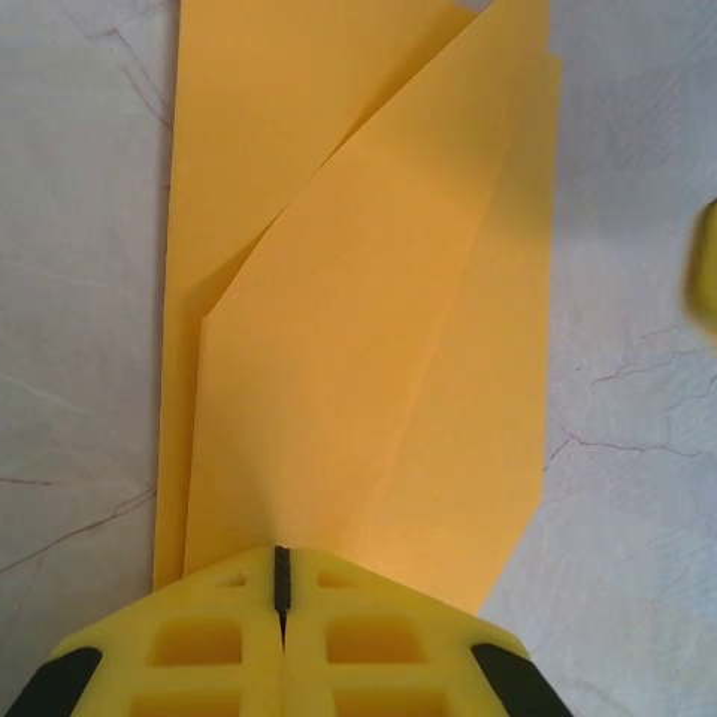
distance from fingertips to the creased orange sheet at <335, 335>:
40mm
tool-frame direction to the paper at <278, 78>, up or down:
up
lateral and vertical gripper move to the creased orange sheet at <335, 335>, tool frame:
9mm to the right, 34mm up
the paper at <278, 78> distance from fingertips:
77mm
